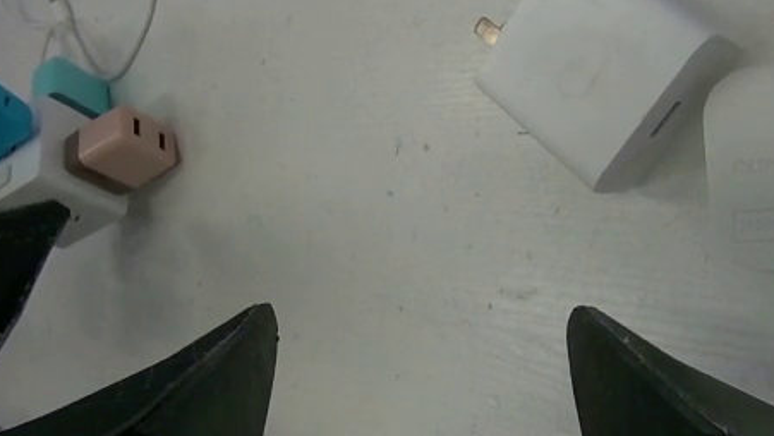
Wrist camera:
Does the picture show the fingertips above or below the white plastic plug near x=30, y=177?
Below.
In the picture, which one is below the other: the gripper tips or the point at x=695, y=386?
The point at x=695, y=386.
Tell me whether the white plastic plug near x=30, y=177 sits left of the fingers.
yes
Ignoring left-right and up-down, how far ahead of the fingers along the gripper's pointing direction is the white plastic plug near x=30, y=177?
0.165 m forward.
